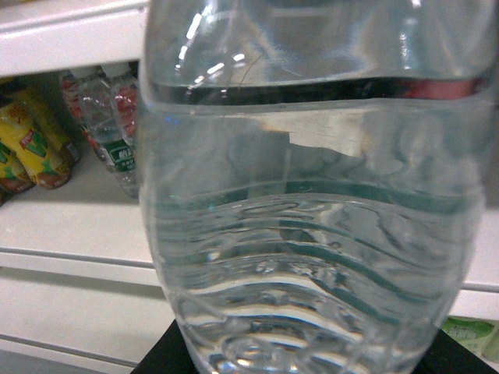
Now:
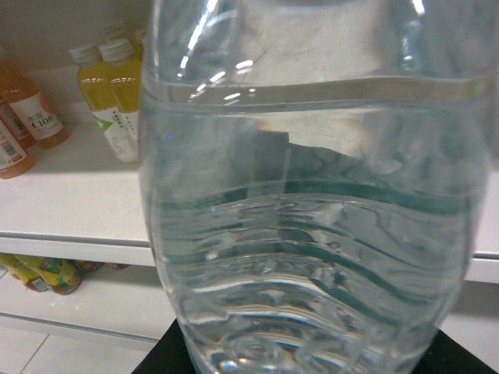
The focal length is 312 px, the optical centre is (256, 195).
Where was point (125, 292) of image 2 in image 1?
[49, 209]
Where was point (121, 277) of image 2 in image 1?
[49, 195]
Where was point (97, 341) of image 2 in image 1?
[4, 262]
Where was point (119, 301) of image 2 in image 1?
[40, 218]
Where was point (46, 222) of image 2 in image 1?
out of view
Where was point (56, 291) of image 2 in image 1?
out of view
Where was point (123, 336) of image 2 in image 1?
[34, 252]
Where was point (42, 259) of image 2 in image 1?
out of view
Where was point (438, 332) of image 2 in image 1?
on the gripper
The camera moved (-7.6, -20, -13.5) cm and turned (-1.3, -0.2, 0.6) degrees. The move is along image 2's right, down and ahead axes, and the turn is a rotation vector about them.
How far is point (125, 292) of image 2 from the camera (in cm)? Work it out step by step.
Same point in image 1: (49, 209)
Lens distortion: small
Corrected for the turn = (49, 209) rotated by (1.3, 0.2, -0.6) degrees = (51, 204)
Disparity in y = 204 - 292 = -88 px
Pixels from centre = 204 - 195 = 9 px
Depth = (focal length * move down - pixels from centre * move ahead) / disparity = (312 * (-20) - 9 * (-13.5)) / (-88) = (-6240 - (-121.5)) / (-88) = -6118.5 / (-88) = 69.5 cm
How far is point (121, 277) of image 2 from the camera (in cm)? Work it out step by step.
Same point in image 1: (49, 195)
Lens distortion: small
Corrected for the turn = (49, 195) rotated by (1.3, 0.2, -0.6) degrees = (51, 190)
Disparity in y = 190 - 277 = -87 px
Pixels from centre = 190 - 195 = -5 px
Depth = (focal length * move down - pixels from centre * move ahead) / disparity = (312 * (-20) - (-5) * (-13.5)) / (-87) = (-6240 - 67.5) / (-87) = -6307.5 / (-87) = 72.5 cm
